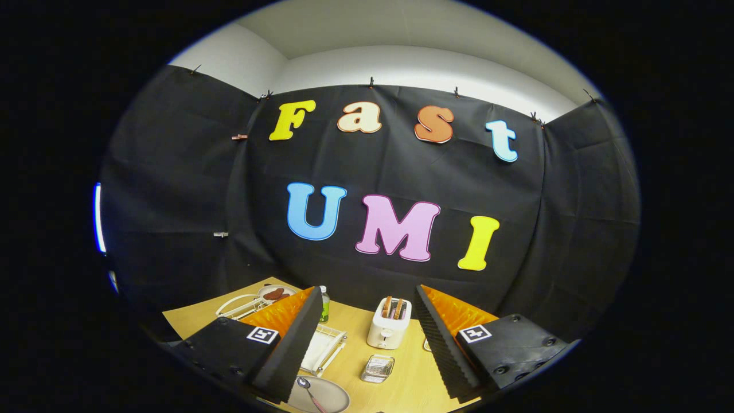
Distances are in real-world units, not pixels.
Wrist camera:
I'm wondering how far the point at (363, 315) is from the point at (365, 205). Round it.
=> The distance from the point at (365, 205) to the point at (363, 315) is 57 centimeters.
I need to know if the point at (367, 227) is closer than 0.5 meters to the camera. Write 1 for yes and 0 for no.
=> 0
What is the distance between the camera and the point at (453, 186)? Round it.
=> Measured from the camera, the point at (453, 186) is 79 centimeters away.
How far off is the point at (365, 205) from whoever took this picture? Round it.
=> The range from the camera to the point at (365, 205) is 84 centimeters.
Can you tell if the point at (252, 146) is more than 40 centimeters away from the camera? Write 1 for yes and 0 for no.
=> 1
